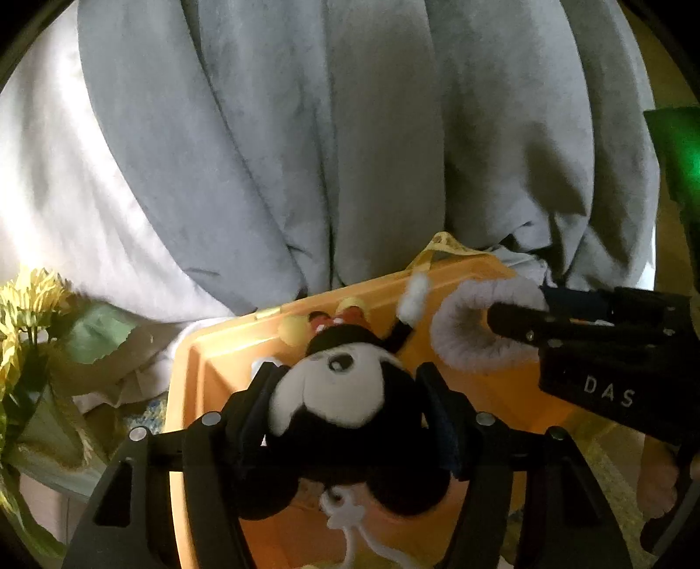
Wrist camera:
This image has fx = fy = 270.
Prompt: Does this frame include the black-and-white mouse plush? Return a boolean.
Response: true

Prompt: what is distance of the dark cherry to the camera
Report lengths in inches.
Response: no dark cherry visible

Prompt: How far back from the lens is the surface at <353, 254>? Report lengths in inches.
Response: 10.5

